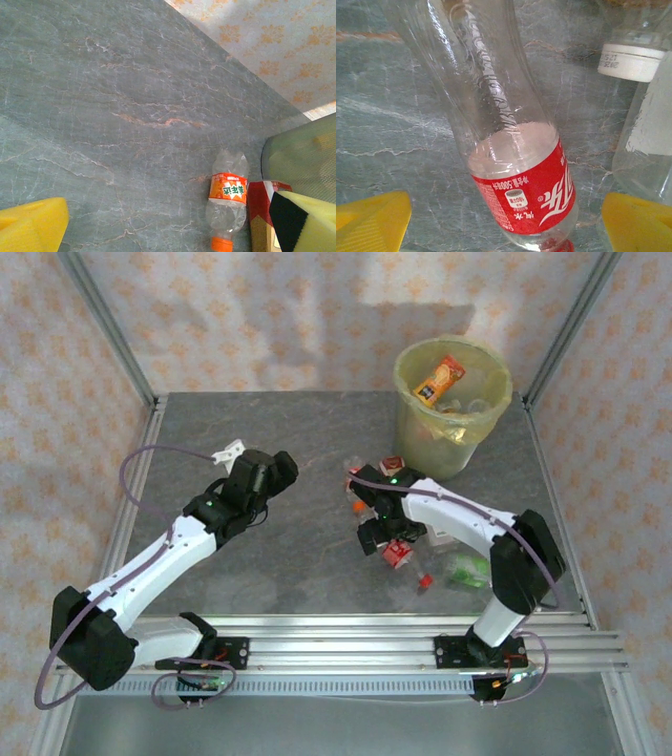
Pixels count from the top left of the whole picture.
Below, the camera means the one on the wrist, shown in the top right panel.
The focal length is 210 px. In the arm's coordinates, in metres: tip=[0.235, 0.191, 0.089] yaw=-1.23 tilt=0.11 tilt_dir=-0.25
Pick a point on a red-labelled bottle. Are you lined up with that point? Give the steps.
Red-labelled bottle: at (520, 173)
Spot straight below the gripper: (505, 181)
Gap right in the picture ≈ 0.008 m
Gap up in the picture ≈ 0.005 m
Picture right, in the arm's axes = (cos(yaw), sin(yaw)) = (cos(-1.23), sin(-1.23)) = (0.334, -0.942)
Picture up, in the arm's axes = (-sin(yaw), cos(yaw)) = (0.942, 0.334)
Move = gap right * picture right + gap up * picture up = 0.008 * (0.334, -0.942) + 0.005 * (0.942, 0.334) = (0.007, -0.006) m
Goal = tip + move = (0.235, 0.191) + (0.007, -0.006) = (0.242, 0.185) m
Distance to move = sqrt(0.007^2 + (-0.006)^2) = 0.009 m
Lined up (within 0.02 m)? 0.009 < 0.02, so yes
